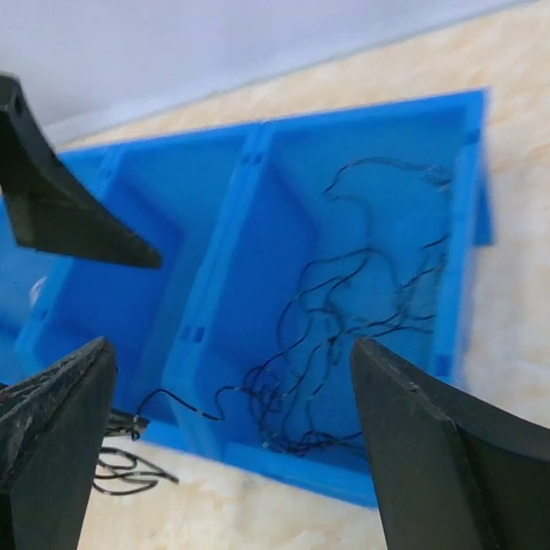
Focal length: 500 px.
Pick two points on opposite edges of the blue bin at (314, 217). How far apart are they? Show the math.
Real span: about 24.2 cm
Opposite edges: (208, 457), (314, 114)
Span in pixels = sqrt((314 - 208)^2 + (457 - 114)^2) = 359 px
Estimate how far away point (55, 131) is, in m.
0.767
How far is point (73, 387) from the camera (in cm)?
11.1
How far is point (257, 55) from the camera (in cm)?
59.9
